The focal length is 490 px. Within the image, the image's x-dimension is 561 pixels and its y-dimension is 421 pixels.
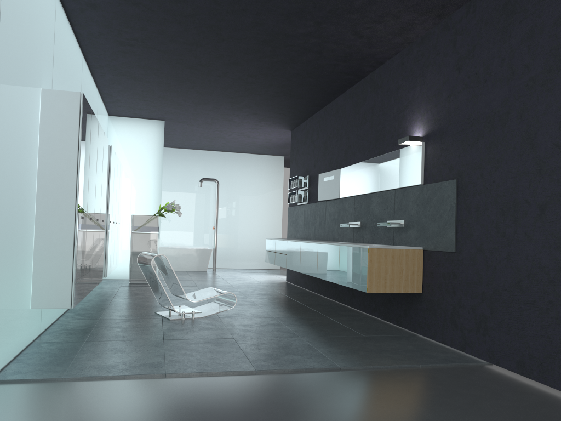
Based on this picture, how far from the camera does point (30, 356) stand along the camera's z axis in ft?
14.5

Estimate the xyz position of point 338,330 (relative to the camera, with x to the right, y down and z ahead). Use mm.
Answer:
(730, 1378, 6133)

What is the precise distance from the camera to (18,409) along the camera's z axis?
3192mm

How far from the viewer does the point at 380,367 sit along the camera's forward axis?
4499 mm

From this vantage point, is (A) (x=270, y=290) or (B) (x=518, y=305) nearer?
(B) (x=518, y=305)

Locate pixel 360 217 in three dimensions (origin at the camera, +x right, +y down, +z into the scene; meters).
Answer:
(1.29, -0.05, 7.84)

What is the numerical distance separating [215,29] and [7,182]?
136 inches

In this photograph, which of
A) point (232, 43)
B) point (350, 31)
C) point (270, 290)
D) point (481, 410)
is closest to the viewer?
point (481, 410)

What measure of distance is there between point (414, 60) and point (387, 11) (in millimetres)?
1006

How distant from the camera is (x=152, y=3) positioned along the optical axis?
559 cm

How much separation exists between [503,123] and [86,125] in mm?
4307

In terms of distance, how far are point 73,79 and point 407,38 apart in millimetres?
4516

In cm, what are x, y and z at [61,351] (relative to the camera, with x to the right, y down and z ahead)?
(-209, 124, 464)

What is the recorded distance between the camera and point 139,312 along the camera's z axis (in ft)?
22.8

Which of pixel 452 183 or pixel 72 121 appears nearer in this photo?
pixel 72 121

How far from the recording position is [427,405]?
11.6ft

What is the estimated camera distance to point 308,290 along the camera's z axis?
10.3 meters

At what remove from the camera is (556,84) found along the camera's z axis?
160 inches

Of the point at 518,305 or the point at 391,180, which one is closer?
the point at 518,305

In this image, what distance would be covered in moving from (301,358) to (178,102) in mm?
6780

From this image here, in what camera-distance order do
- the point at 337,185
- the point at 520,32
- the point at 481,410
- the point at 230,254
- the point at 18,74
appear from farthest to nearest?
the point at 230,254
the point at 337,185
the point at 520,32
the point at 18,74
the point at 481,410

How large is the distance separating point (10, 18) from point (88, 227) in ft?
8.43

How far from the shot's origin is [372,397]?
3679 mm
